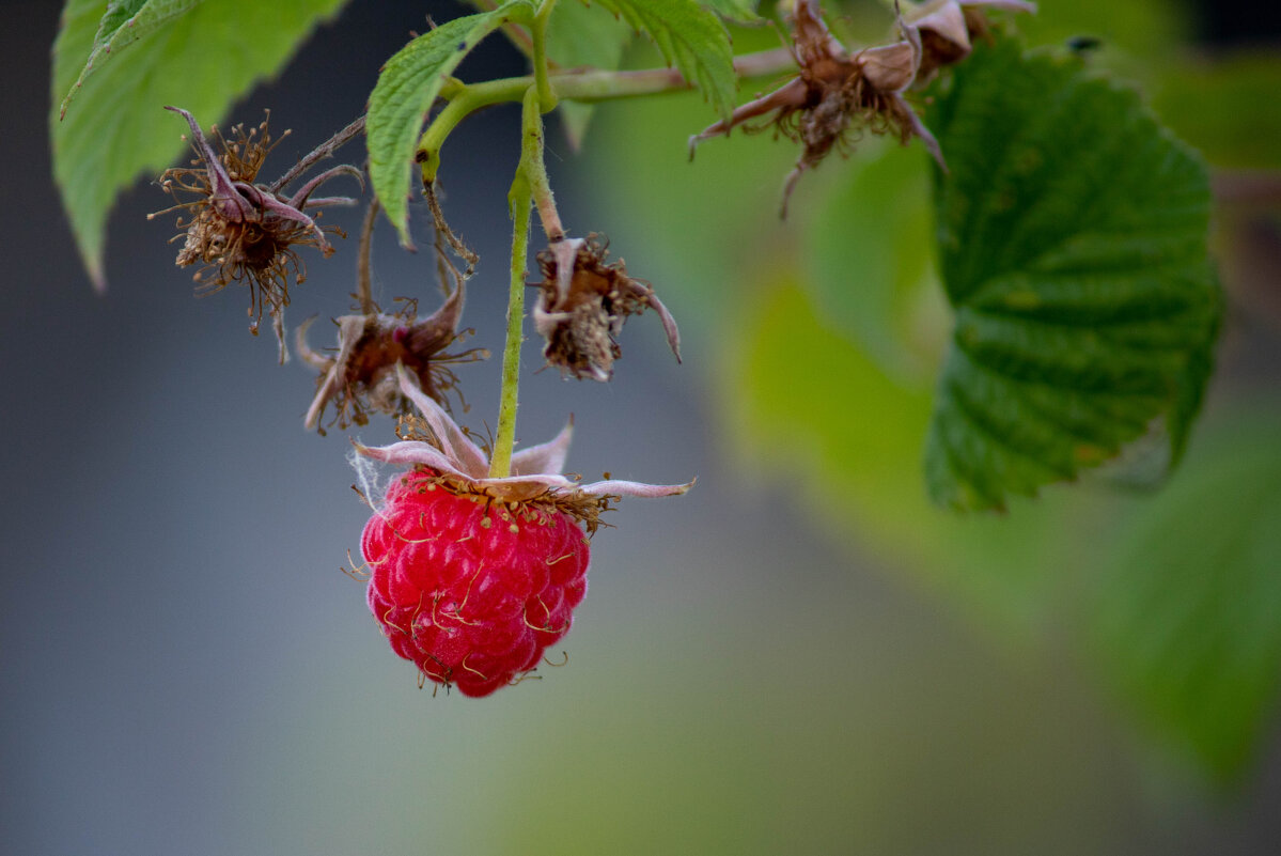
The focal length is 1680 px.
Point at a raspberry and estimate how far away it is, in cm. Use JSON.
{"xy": [480, 548], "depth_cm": 13.5}
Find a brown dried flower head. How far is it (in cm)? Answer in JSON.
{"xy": [246, 219], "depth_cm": 12.5}
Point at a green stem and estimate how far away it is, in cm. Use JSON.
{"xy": [516, 292], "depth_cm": 12.3}
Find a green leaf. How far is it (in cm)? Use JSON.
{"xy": [1061, 277], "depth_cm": 16.0}
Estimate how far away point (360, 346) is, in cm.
13.3
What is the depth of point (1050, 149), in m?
0.156
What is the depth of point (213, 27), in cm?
15.1
